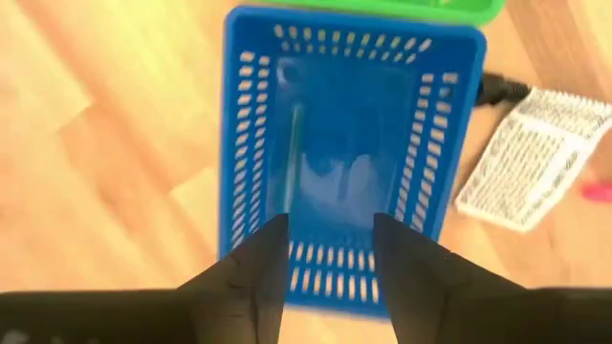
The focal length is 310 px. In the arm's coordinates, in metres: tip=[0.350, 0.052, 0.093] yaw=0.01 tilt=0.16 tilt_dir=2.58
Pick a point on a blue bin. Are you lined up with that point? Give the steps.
Blue bin: at (349, 154)
Where the gripper would land: (339, 160)
Error right in the picture: about 0.007 m
Error up in the picture: about 0.004 m
Picture right, in the arm's axes = (cos(yaw), sin(yaw)) = (cos(0.01), sin(0.01)) = (1.000, 0.010)
Picture up, in the arm's axes = (-sin(yaw), cos(yaw)) = (-0.010, 1.000)
Move = error right * picture right + error up * picture up = 0.007 * (1.000, 0.010) + 0.004 * (-0.010, 1.000) = (0.007, 0.004) m
New position = tip + move = (0.350, 0.052) + (0.007, 0.004) = (0.357, 0.056) m
Distance to move = sqrt(0.007^2 + 0.004^2) = 0.008 m
Lined up (within 0.02 m)? 0.008 < 0.02, so yes
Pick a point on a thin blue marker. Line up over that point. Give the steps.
Thin blue marker: at (292, 158)
Where the gripper would land: (339, 160)
Error right in the picture: about -0.031 m
Error up in the picture: about 0.001 m
Picture right, in the arm's axes = (cos(yaw), sin(yaw)) = (cos(0.01), sin(0.01)) = (1.000, 0.010)
Picture up, in the arm's axes = (-sin(yaw), cos(yaw)) = (-0.010, 1.000)
Move = error right * picture right + error up * picture up = -0.031 * (1.000, 0.010) + 0.001 * (-0.010, 1.000) = (-0.031, 0.001) m
New position = tip + move = (0.350, 0.052) + (-0.031, 0.001) = (0.319, 0.053) m
Distance to move = sqrt((-0.031)^2 + 0.001^2) = 0.031 m
Lined up already (within 0.02 m)? 0.031 >= 0.02, so no
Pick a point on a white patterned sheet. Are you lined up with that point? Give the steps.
White patterned sheet: at (531, 158)
Where the gripper would land: (339, 160)
Error right in the picture: about 0.119 m
Error up in the picture: about 0.005 m
Picture right, in the arm's axes = (cos(yaw), sin(yaw)) = (cos(0.01), sin(0.01)) = (1.000, 0.010)
Picture up, in the arm's axes = (-sin(yaw), cos(yaw)) = (-0.010, 1.000)
Move = error right * picture right + error up * picture up = 0.119 * (1.000, 0.010) + 0.005 * (-0.010, 1.000) = (0.119, 0.006) m
New position = tip + move = (0.350, 0.052) + (0.119, 0.006) = (0.469, 0.058) m
Distance to move = sqrt(0.119^2 + 0.006^2) = 0.119 m
Lined up (within 0.02 m)? 0.119 >= 0.02, so no
